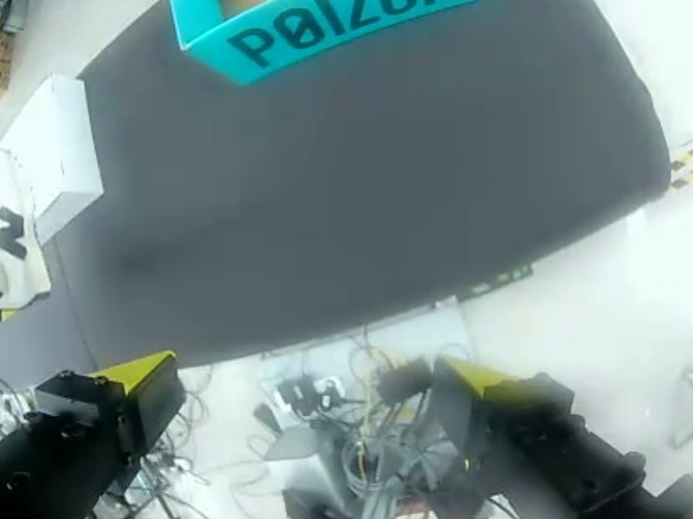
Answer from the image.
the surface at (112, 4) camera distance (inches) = 54.4
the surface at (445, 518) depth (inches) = 32.6
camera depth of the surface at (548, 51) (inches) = 15.2
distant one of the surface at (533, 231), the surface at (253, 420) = surface at (253, 420)
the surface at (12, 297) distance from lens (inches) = 15.7
